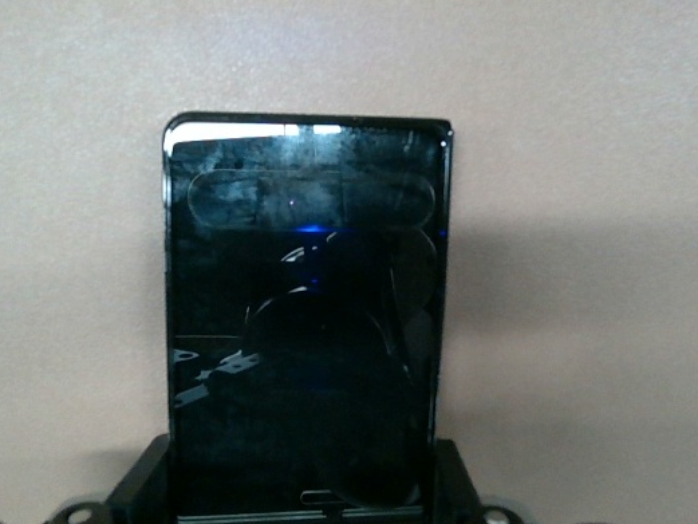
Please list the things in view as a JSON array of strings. ["glossy black phone-like object", "black gripper parts", "plain beige surface"]
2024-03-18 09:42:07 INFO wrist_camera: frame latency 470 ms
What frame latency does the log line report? 470 ms
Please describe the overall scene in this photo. A glossy, black, rectangular object resembling a phone stands upright in front of a plain, beige surface. Its shiny face shows smudges, reflections and a small blue glint. Black gripper parts are visible on either side of its lower end.
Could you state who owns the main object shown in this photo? The photo cannot tell.
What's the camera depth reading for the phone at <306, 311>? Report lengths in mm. 134
